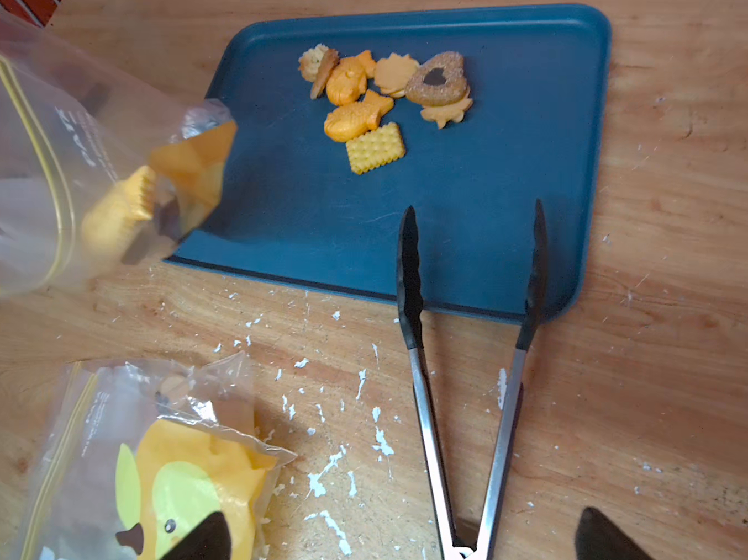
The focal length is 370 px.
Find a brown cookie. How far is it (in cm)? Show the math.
Pixel: (436, 86)
Edge pixels: (406, 85), (463, 75)
Size in pixels = sqrt((463 - 406)**2 + (85 - 75)**2) = 58 px
True size ~ 4.8 cm
Depth = focal length * true size / size in pixels = 370 * 4.8 / 58 = 30.6 cm
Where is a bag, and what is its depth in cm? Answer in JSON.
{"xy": [142, 466], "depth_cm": 24.8}
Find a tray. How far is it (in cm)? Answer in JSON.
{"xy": [304, 222], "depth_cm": 32.7}
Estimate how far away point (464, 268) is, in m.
0.282
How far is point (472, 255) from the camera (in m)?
0.283
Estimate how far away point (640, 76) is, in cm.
29.9
